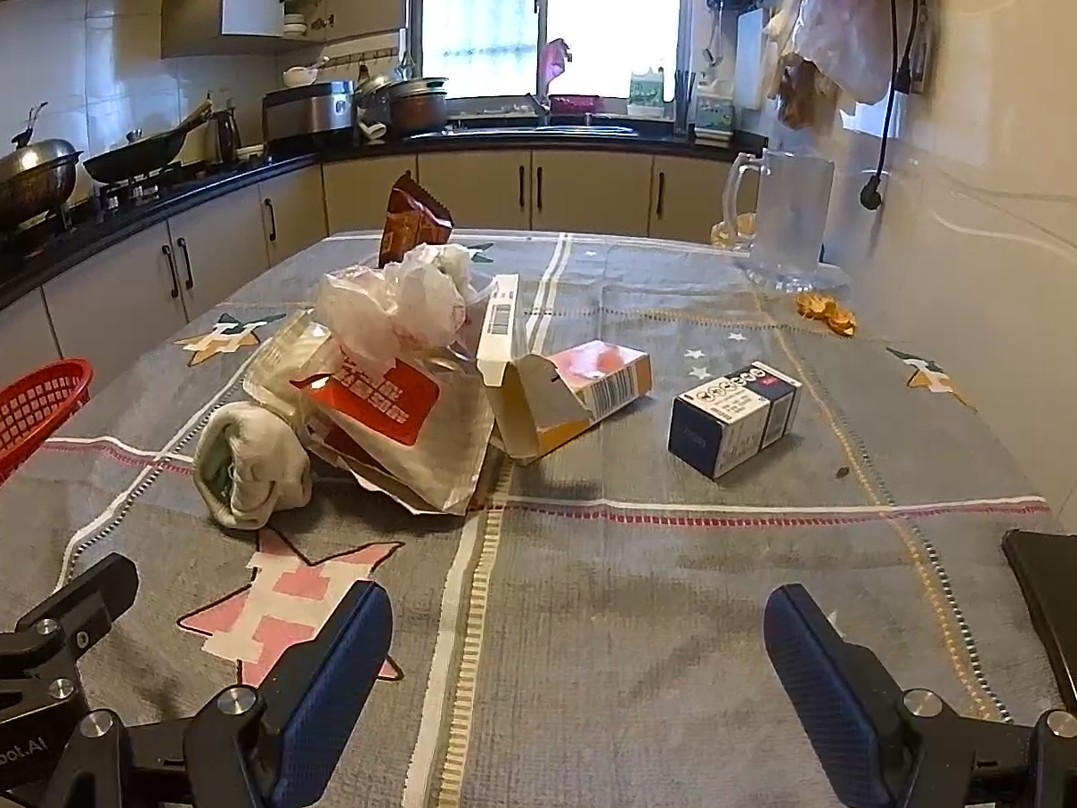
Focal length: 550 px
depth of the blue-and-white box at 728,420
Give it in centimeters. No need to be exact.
26 centimeters
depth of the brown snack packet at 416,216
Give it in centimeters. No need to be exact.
27 centimeters
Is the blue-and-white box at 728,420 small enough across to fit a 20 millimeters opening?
no
